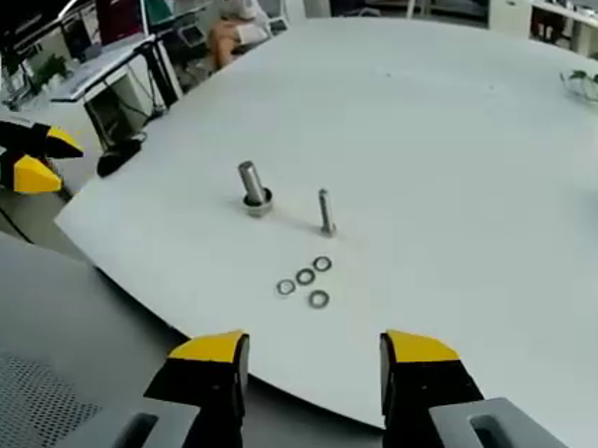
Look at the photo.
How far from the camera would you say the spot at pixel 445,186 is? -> 336 millimetres
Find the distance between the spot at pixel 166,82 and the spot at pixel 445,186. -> 895 millimetres
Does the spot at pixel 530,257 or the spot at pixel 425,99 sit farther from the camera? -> the spot at pixel 425,99
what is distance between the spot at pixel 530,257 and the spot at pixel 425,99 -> 343 millimetres
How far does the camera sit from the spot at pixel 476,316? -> 229 millimetres
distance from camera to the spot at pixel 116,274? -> 340 millimetres
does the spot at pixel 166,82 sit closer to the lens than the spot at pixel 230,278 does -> no
